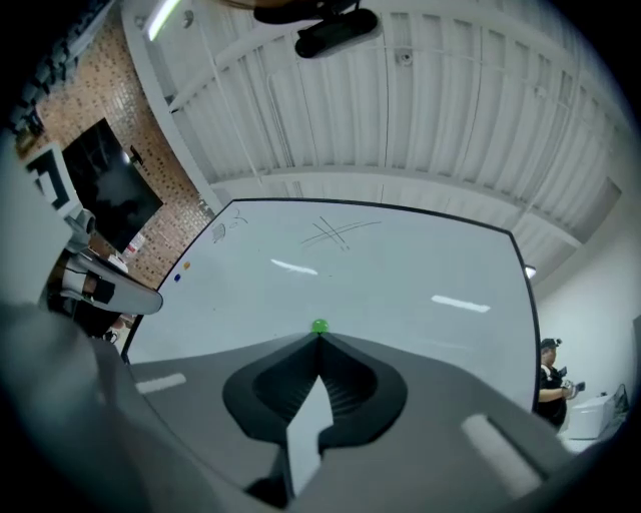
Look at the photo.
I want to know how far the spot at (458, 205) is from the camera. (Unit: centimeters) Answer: 153.6 cm.
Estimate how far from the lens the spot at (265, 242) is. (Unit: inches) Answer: 18.1 in.
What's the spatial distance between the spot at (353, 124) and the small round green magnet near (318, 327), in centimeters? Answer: 184.9 cm.
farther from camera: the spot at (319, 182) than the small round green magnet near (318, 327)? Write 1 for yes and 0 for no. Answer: 1
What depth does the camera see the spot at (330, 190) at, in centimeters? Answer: 205.2 cm.
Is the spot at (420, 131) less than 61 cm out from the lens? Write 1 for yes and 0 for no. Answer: 0
